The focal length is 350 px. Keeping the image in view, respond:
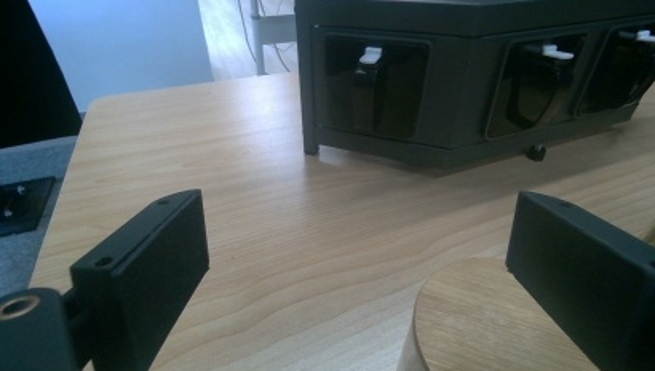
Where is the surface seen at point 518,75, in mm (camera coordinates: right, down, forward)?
(149, -86, 269)

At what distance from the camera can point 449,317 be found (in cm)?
11.9

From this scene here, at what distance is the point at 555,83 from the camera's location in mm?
258

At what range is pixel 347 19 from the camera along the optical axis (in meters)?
0.260

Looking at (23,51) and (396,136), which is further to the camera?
(23,51)

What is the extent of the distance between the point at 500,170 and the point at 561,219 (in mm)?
280

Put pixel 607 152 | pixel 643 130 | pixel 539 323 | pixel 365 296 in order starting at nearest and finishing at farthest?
pixel 539 323 < pixel 365 296 < pixel 607 152 < pixel 643 130

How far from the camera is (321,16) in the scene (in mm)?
266

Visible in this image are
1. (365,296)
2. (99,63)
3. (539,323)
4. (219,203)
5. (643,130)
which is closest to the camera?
(539,323)

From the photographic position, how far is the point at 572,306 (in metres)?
0.078

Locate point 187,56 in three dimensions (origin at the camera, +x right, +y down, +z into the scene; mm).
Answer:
(-656, -603, 1606)

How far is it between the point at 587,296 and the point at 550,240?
15 millimetres

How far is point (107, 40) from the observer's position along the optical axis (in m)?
1.441

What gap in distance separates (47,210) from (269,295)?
1.365 metres

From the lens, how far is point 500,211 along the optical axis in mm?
289

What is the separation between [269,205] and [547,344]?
21.7 cm

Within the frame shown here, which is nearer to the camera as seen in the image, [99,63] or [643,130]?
[643,130]

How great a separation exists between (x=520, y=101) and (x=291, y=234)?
21.4cm

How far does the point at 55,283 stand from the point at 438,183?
30.4 centimetres

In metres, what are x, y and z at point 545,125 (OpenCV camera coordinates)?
(0.205, -0.056, 0.324)

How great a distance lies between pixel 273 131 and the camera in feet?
1.263

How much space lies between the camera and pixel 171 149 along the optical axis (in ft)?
1.161

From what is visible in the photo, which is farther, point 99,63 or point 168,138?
point 99,63
